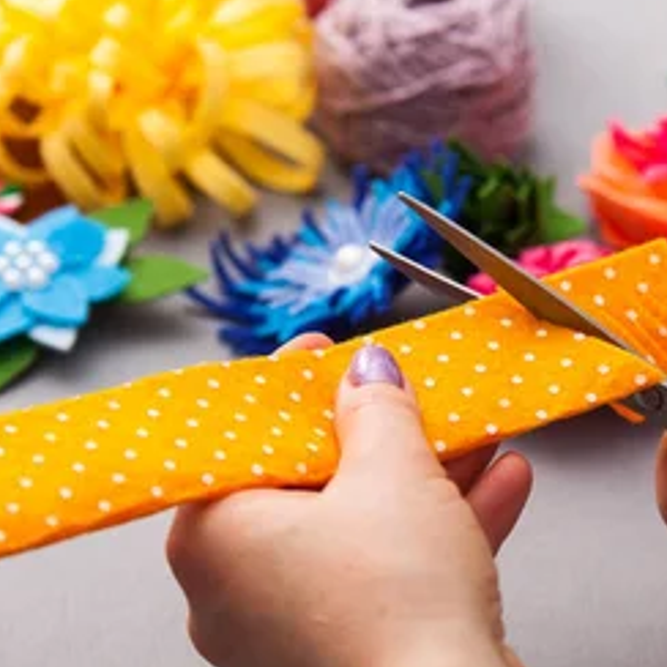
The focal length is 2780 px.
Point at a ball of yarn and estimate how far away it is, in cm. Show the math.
Pixel: (425, 61)
Endpoints: (321, 86), (528, 36)
Size in pixels = √((528 - 321)² + (86 - 36)²) = 213 px
Real size ≈ 6.5 cm
Distance = focal length × real size / size in pixels = 2780 × 6.5 / 213 = 84.8 cm
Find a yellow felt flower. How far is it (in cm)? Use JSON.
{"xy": [127, 69], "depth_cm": 83.3}
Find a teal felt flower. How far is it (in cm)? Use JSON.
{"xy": [36, 291], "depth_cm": 79.3}
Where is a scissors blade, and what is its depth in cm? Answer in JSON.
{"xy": [569, 318], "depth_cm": 68.5}
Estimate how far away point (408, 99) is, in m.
0.84
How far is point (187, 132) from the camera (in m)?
0.84
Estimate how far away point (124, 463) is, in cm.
63.6
